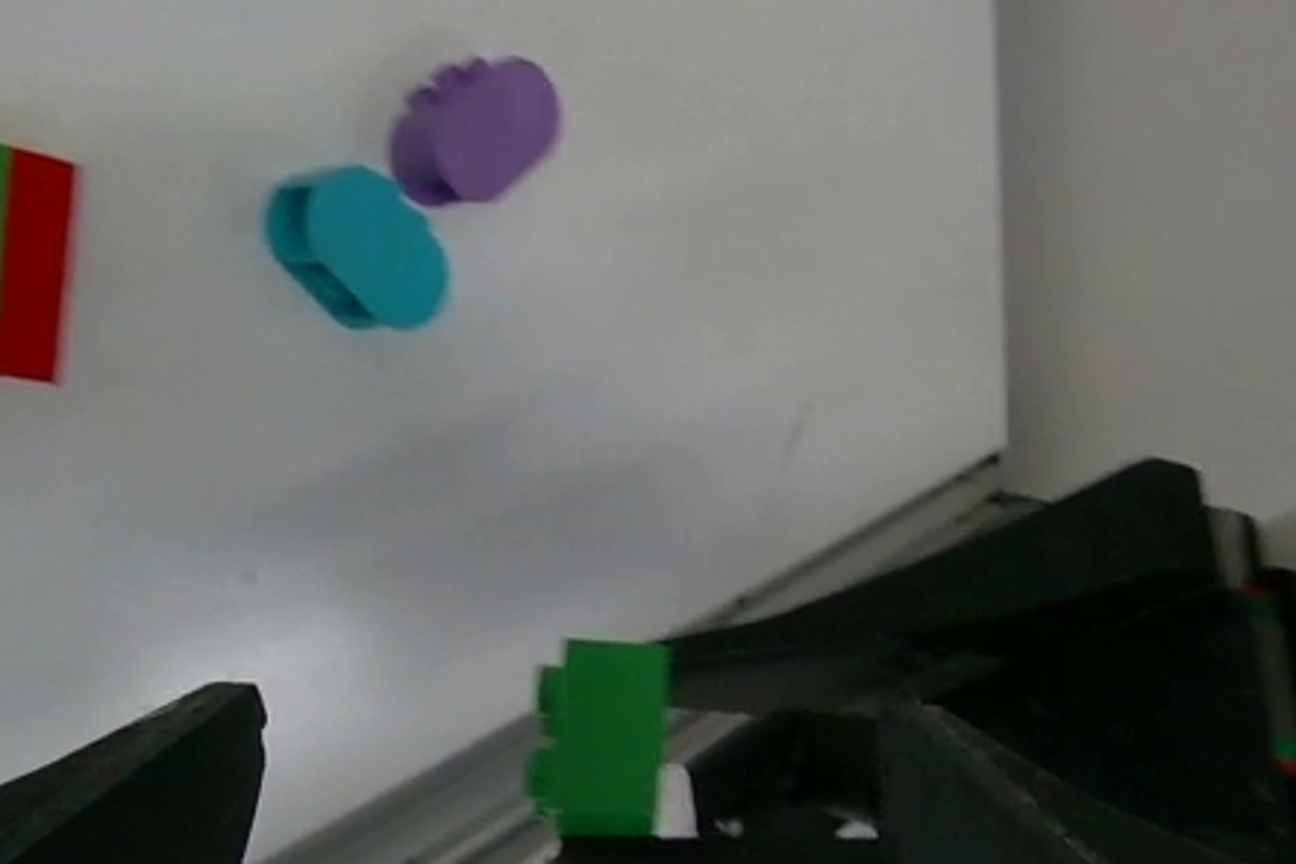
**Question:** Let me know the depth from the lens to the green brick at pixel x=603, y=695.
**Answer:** 0.214 meters

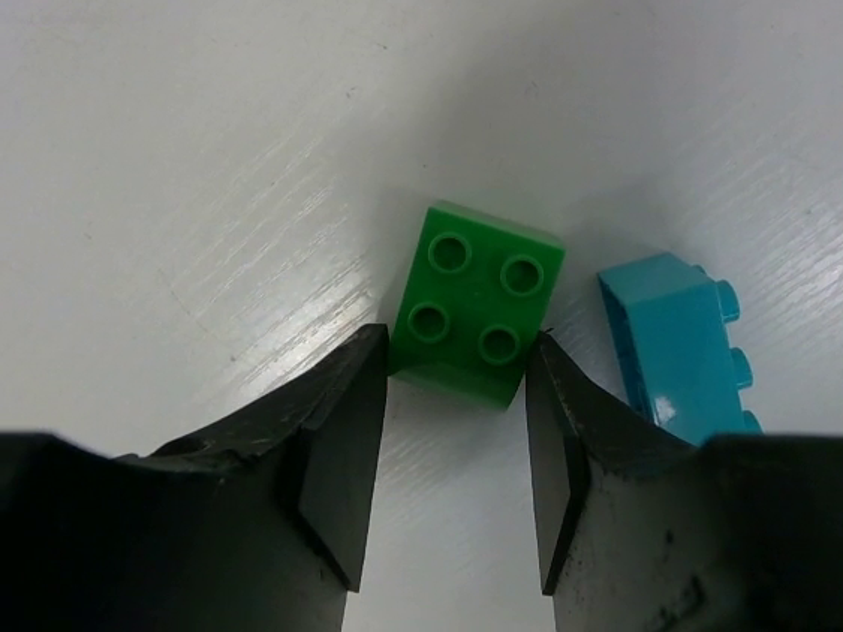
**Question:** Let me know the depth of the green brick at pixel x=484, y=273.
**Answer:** 0.132 meters

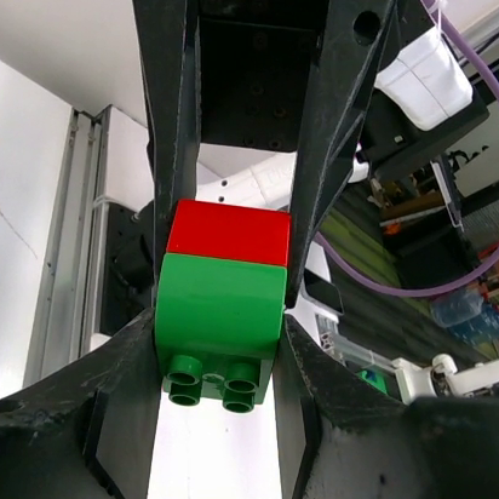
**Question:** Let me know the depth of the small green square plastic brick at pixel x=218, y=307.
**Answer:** 0.120 meters

